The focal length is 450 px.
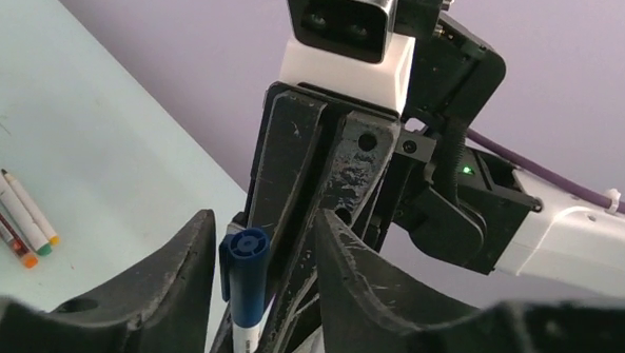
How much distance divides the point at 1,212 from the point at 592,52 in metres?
0.672

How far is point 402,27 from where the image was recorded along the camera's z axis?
0.189 meters

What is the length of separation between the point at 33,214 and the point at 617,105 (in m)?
0.673

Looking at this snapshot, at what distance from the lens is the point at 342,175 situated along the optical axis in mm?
187

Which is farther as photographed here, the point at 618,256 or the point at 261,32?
the point at 261,32

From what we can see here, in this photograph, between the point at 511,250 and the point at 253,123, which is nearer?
the point at 511,250

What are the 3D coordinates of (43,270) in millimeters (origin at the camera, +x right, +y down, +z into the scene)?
(-235, 82, 375)

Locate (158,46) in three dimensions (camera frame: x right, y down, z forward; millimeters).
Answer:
(-239, -201, 676)

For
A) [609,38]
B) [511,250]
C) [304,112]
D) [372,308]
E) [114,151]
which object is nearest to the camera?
[372,308]

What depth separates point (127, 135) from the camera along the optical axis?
22.13 inches

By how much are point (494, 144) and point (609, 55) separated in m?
0.370

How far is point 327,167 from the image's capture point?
189mm

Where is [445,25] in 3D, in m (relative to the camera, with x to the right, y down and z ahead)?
(0.068, -0.078, 0.239)

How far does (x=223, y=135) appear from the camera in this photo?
0.708 m

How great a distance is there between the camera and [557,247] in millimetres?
293

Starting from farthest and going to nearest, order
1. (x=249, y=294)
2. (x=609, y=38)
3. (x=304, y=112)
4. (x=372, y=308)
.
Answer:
(x=609, y=38), (x=304, y=112), (x=249, y=294), (x=372, y=308)

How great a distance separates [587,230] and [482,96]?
0.108 meters

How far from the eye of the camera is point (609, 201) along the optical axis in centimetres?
31.0

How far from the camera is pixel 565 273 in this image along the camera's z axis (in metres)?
0.303

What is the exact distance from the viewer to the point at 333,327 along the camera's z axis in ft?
0.343

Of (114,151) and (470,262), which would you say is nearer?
(470,262)

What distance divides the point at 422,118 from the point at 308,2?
4.53 inches

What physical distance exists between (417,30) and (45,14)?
0.600 m
